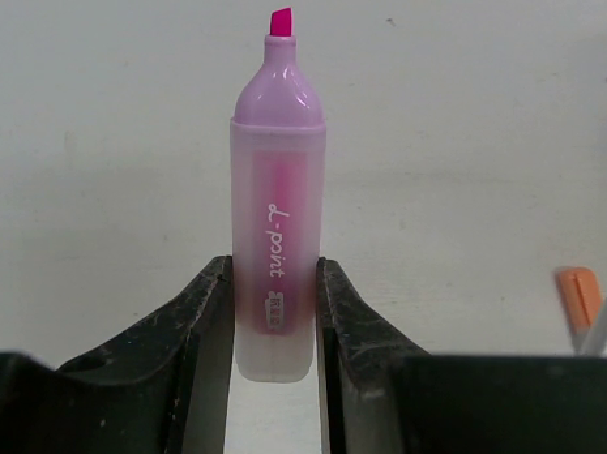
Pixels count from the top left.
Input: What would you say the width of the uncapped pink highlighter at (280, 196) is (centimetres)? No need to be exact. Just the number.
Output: 2
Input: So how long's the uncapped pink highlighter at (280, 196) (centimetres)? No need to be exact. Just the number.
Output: 10
